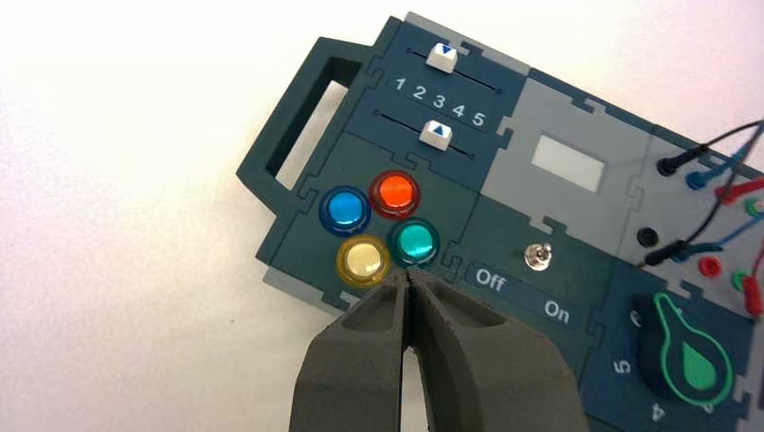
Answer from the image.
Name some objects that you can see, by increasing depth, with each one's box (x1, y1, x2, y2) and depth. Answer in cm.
- green push button: [635, 292, 734, 407]; 21.9 cm
- yellow push button: [336, 235, 390, 288]; 22.9 cm
- green push button: [389, 218, 439, 265]; 23.4 cm
- blue push button: [319, 186, 370, 237]; 23.5 cm
- red push button: [368, 170, 420, 220]; 24.0 cm

